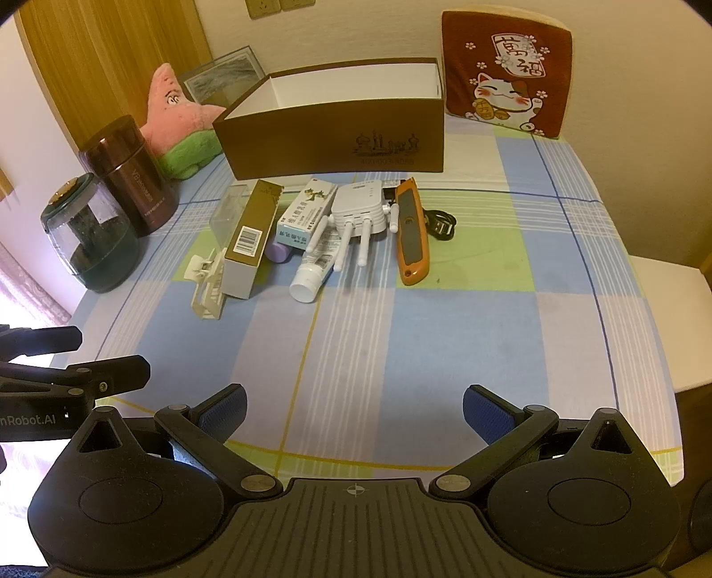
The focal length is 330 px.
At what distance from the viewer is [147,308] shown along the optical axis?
375 millimetres

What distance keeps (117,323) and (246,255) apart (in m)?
0.23

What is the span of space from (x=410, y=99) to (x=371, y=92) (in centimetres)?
26.5

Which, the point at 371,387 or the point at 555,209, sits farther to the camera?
the point at 555,209

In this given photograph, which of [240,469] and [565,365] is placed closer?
[240,469]

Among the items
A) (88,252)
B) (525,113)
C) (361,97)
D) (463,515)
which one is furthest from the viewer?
(361,97)

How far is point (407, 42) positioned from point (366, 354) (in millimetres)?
736

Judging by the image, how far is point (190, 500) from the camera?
47 mm

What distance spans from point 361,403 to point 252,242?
0.19m

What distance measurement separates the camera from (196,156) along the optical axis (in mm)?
528

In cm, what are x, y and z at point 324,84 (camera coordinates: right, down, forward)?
(-6.2, -44.9, 55.7)

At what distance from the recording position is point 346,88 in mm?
560

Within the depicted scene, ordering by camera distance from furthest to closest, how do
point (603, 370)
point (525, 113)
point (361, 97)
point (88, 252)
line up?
point (361, 97) → point (525, 113) → point (88, 252) → point (603, 370)

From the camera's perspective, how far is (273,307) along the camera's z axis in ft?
1.14

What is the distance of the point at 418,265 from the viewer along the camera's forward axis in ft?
1.06

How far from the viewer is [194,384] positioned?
302 millimetres

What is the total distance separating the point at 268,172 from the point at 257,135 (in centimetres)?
7.1

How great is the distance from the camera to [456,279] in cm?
33.3

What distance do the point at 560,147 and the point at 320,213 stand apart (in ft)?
1.48

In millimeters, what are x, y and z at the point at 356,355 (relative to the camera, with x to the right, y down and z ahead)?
(1, 43, 300)

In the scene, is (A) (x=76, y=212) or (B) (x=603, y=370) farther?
(A) (x=76, y=212)

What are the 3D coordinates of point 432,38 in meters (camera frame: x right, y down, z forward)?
(0.179, -0.628, 0.570)

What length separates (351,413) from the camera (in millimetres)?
268
